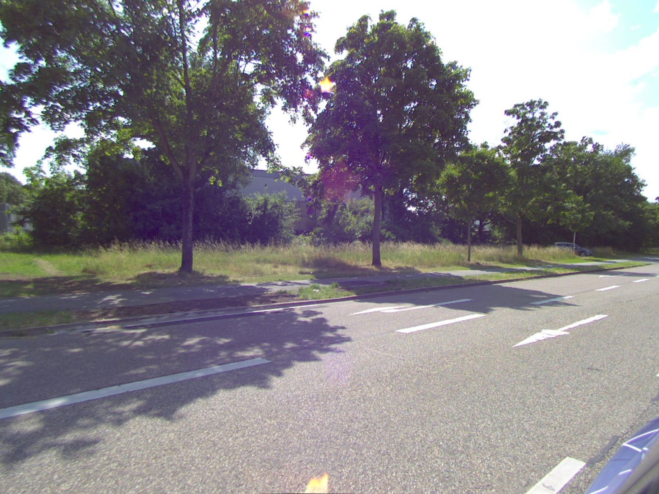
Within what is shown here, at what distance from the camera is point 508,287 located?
15.6m

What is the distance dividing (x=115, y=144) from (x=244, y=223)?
57.9 feet

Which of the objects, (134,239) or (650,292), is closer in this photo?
(650,292)

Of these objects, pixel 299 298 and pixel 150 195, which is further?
pixel 150 195

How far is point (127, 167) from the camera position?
2601cm

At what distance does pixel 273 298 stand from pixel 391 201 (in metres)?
34.2

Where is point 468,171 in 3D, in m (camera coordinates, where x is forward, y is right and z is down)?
(28.33, 9.42, -4.98)

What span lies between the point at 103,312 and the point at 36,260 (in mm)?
13799

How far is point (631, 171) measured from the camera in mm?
55014

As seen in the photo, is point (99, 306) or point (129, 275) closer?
point (99, 306)

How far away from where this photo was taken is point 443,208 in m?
54.1

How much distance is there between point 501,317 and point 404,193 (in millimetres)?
38136

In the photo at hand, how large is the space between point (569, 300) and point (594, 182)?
5141 cm

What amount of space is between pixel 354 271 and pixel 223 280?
6555 millimetres

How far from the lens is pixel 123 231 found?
25.8 metres

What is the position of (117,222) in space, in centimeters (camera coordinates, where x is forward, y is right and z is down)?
(2641, -1409, -157)

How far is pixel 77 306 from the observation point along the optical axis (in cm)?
840

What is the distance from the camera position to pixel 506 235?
6033 cm

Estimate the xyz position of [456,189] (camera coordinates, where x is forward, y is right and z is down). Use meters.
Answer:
(28.27, 8.62, -3.73)

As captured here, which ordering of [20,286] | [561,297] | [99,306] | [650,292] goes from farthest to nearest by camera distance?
[650,292] → [561,297] → [20,286] → [99,306]

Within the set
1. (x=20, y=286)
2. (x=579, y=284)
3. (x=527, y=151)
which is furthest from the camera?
(x=527, y=151)

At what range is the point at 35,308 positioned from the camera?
8.03m

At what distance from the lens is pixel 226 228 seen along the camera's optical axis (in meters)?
32.4
